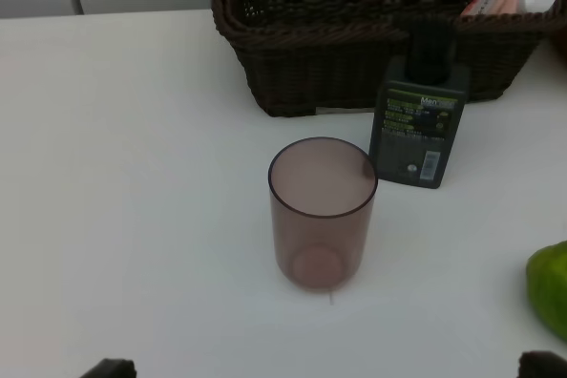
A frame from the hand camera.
Operator: How much left-right adjustment before the fingers are lined up with the dark green pump bottle at pixel (419, 135)? Tell me briefly.
Robot: Something like 8.1 centimeters right.
Operator: How much approach distance remains between the fingertips and the dark green pump bottle at pixel (419, 135)? Tell me briefly.
Robot: Roughly 33.0 centimeters ahead of the tips.
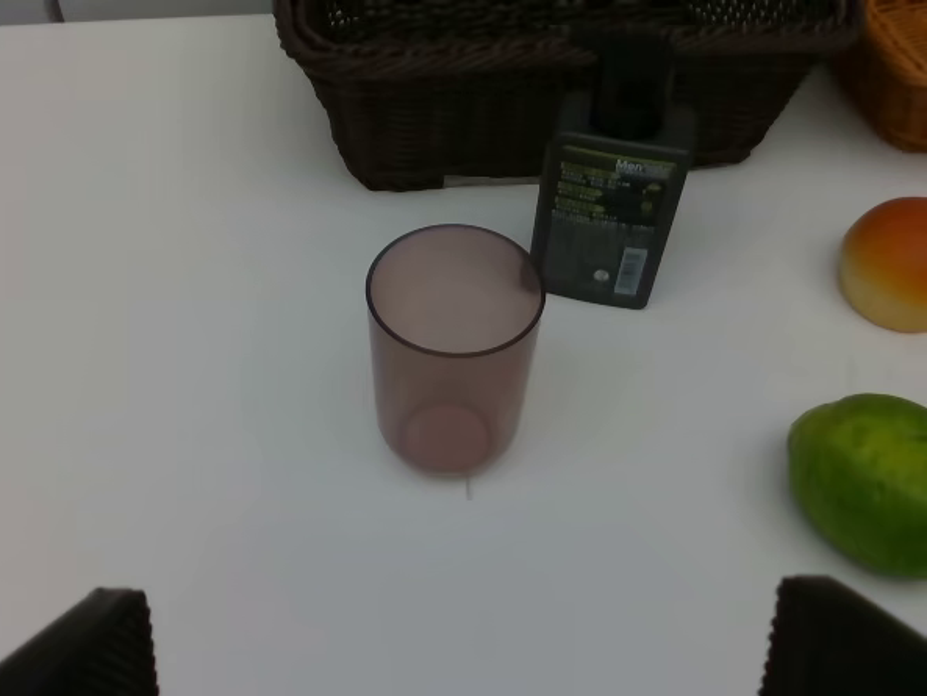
Operator: How much left-right adjustment before the fingers are lined up with the peach-like fruit at pixel (885, 265)? Tell me briefly.
Robot: Something like 21.7 centimeters right.
Operator: How much approach distance remains between the fingertips and the dark green pump bottle at pixel (616, 205)? Tell me briefly.
Robot: Roughly 32.6 centimeters ahead of the tips.
